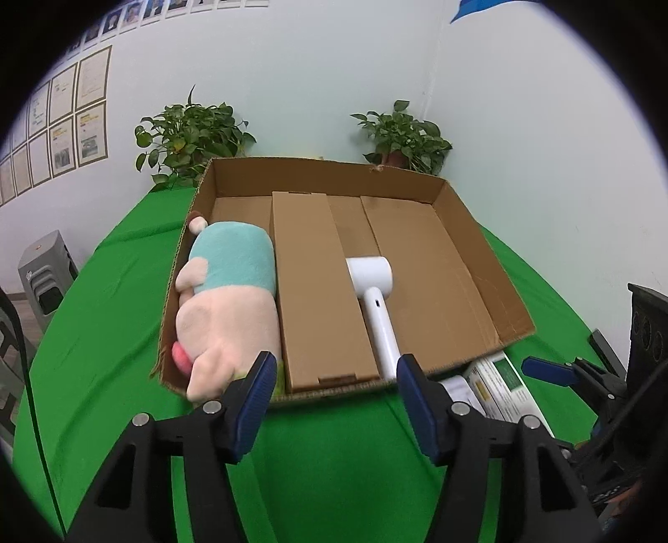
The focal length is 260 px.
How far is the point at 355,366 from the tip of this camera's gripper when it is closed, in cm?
10.5

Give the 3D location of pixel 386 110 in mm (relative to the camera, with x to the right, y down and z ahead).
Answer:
(258, -926, 1105)

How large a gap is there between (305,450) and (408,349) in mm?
182

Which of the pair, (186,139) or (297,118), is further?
(297,118)

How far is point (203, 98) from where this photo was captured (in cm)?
90.1

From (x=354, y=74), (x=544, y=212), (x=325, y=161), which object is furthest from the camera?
(x=354, y=74)

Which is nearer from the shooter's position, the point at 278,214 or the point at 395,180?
the point at 278,214

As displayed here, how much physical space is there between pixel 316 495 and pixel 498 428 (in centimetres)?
21.1

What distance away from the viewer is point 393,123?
1.003 metres

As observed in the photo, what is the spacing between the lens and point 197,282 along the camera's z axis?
0.217 meters

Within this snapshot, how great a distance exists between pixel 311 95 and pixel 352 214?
99.9cm

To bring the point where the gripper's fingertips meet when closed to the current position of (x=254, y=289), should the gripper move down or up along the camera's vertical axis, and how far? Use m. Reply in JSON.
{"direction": "up", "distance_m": 0.032}

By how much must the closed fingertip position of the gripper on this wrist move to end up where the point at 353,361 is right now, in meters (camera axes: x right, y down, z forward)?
(0.016, 0.034, 0.100)

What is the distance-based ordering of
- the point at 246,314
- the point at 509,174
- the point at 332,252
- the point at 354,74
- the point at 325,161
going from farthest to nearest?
the point at 354,74, the point at 509,174, the point at 325,161, the point at 332,252, the point at 246,314

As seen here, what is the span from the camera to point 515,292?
1.075ft

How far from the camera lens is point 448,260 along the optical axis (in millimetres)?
436

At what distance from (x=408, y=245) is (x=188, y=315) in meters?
0.359

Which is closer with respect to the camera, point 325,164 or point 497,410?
point 497,410

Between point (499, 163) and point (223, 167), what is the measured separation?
0.896 m

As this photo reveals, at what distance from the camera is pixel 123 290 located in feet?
1.116

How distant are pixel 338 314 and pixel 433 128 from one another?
1.159 m

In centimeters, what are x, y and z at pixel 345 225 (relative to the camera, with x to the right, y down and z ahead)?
(1.4, -10.3, 43.0)

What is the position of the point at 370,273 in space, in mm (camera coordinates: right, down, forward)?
(40, -16, 312)

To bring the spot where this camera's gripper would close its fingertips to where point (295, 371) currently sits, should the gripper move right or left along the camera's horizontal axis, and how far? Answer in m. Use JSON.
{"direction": "left", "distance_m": 0.036}

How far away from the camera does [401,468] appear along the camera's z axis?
0.219m

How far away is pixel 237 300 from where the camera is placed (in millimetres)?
224

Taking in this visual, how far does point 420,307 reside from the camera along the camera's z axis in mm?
367
